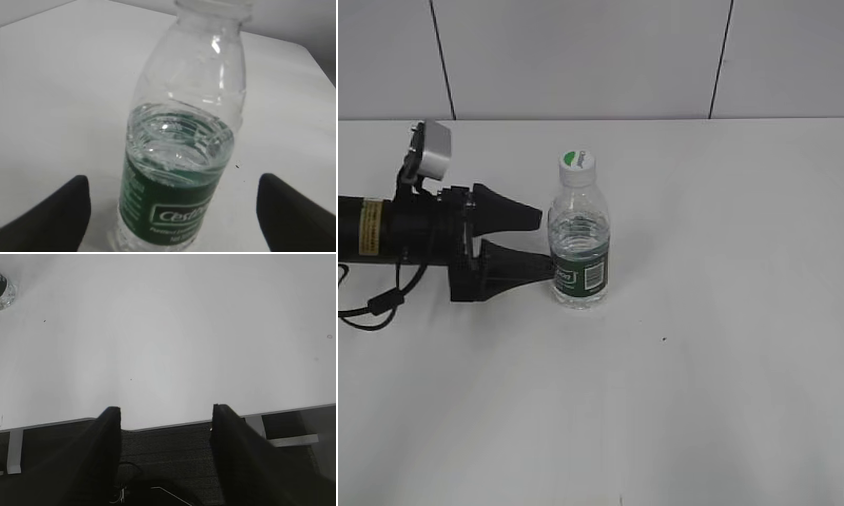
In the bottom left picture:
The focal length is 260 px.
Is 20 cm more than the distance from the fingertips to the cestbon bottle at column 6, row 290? no
